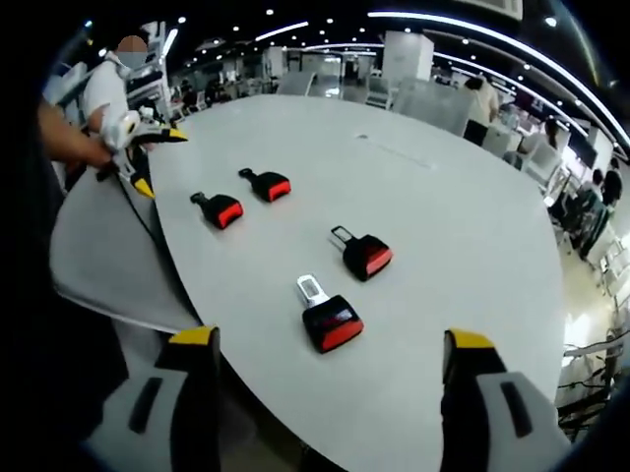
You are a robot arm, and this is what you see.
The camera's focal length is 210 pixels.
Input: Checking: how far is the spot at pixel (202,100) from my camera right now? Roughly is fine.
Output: ~339 cm
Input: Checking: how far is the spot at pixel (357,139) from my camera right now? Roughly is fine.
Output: ~59 cm
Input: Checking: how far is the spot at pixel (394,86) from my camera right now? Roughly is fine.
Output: ~276 cm
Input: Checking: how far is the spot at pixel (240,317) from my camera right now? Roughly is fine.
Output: ~21 cm
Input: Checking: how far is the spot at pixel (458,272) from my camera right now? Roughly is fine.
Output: ~26 cm
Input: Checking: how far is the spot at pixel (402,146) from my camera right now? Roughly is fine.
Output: ~58 cm
